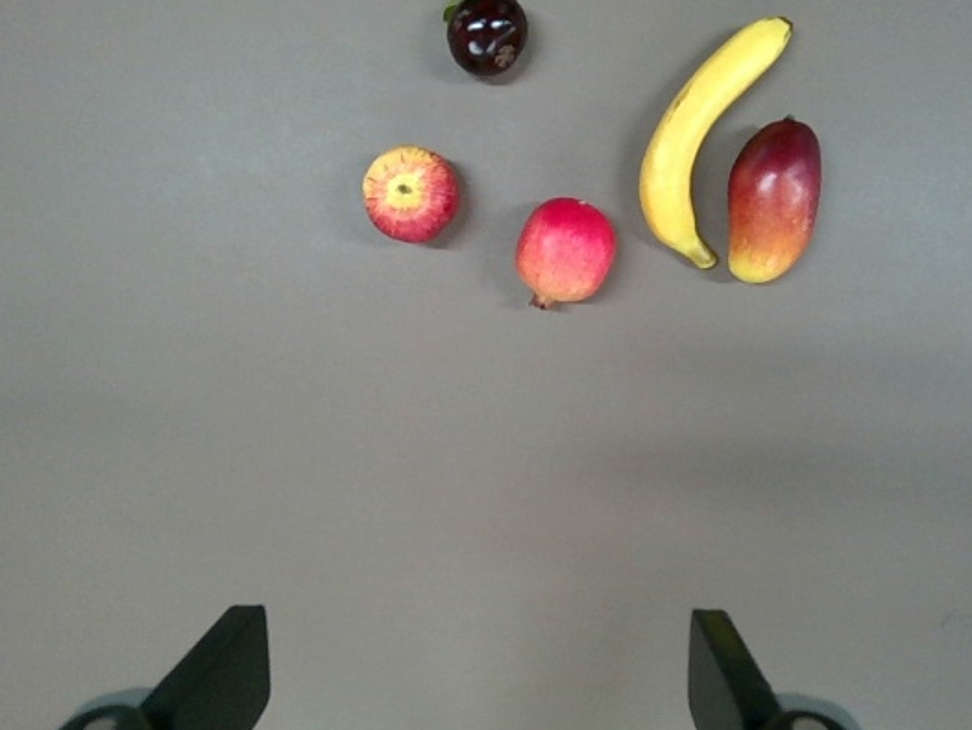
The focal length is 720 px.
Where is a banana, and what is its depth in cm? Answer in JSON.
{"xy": [753, 48], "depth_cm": 52.1}
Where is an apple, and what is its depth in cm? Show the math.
Location: (409, 187)
Edge pixels: (367, 172), (453, 215)
Apparent size = sqrt((453 - 367)**2 + (215 - 172)**2) = 96 px
Actual size ~ 7.0 cm
Depth = focal length * actual size / apparent size = 720 * 7.0 / 96 = 52.5 cm
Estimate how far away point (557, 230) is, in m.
0.53
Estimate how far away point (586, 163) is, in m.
0.58
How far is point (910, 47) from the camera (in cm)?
55.1
